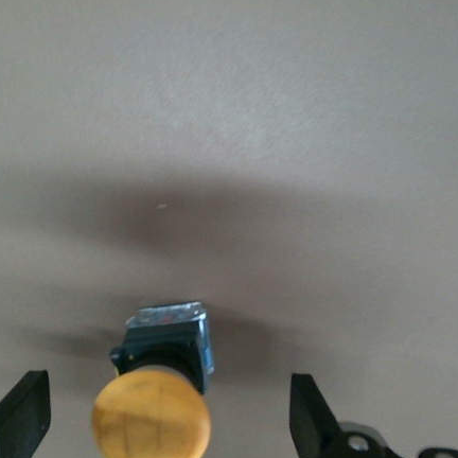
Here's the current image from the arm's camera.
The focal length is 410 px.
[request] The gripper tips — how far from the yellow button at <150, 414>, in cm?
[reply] Approximately 3.8cm.
